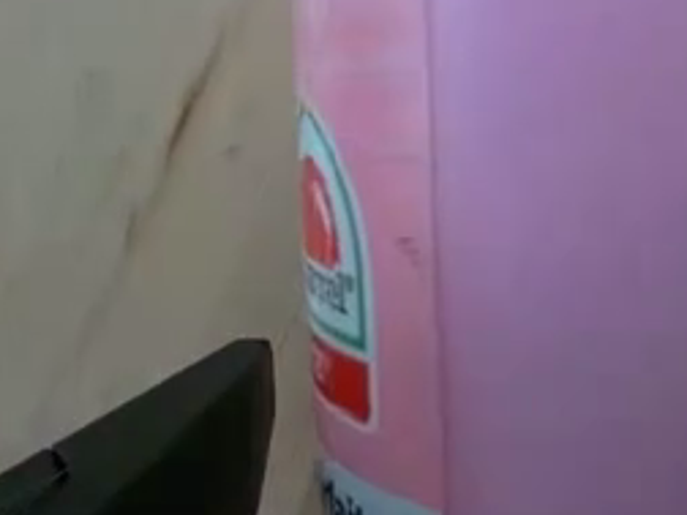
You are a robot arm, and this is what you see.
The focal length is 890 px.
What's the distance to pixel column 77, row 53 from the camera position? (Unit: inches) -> 4.3 in
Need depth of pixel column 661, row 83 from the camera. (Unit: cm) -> 6.2 cm
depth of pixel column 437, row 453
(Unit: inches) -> 2.8 in
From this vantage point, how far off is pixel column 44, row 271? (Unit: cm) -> 11.5 cm
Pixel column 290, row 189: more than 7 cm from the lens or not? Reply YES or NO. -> YES
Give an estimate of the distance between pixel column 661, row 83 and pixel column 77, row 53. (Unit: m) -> 0.073 m
